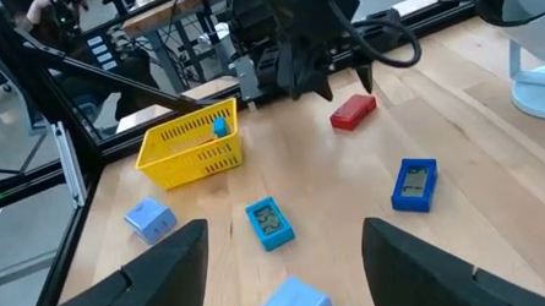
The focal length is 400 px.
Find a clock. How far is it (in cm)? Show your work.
Location: (271, 225)
Edges: (255, 231), (283, 216)
Apparent size = √((283 - 255)² + (231 - 216)²) = 32 px
Actual size ≈ 3.4 cm
Depth = focal length · actual size / apparent size = 400 · 3.4 / 32 = 42.5 cm
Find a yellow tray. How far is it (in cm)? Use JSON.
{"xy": [184, 154], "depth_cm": 53.8}
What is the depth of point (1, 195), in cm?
75.2
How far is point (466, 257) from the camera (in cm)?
33.1
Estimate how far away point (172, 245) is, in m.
0.087
